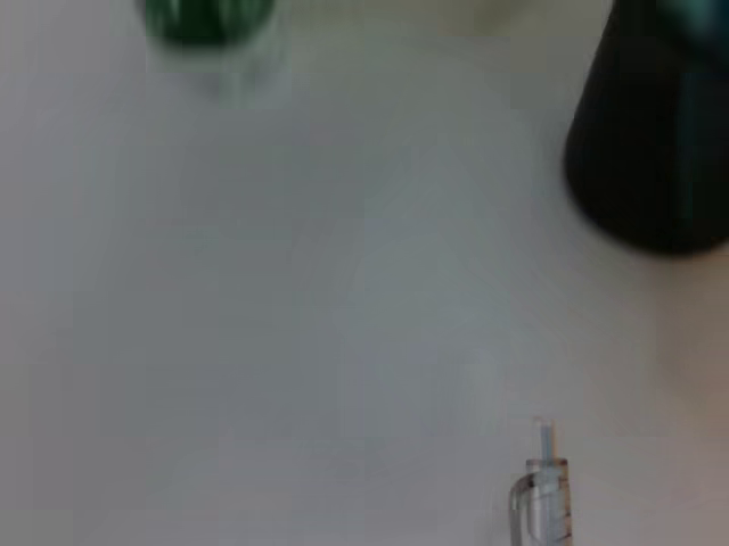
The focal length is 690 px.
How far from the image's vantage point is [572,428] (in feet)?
0.789

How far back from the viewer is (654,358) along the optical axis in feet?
0.814

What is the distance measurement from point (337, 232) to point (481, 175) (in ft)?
0.203

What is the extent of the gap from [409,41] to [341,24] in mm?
31

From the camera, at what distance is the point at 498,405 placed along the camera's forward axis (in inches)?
9.61

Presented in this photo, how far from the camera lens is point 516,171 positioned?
27.6cm

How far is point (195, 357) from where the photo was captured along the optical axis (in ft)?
0.834

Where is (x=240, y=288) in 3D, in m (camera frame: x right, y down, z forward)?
(-0.050, 0.005, 0.263)

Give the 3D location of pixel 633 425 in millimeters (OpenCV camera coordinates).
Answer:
(90, 52, 240)

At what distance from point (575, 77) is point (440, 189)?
77 mm

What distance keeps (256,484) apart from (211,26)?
0.179 meters

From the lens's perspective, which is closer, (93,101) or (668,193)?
(668,193)

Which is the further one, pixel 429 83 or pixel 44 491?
pixel 429 83

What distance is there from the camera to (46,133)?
0.289 m

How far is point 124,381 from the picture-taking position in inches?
9.92

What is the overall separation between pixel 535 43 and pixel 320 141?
0.102 metres

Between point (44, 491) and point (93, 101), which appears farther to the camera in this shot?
point (93, 101)

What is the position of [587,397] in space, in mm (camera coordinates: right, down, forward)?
(76, 43, 244)

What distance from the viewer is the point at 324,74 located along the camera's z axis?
0.294 meters

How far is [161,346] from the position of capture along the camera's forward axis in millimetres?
256

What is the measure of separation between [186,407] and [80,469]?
4.1 centimetres
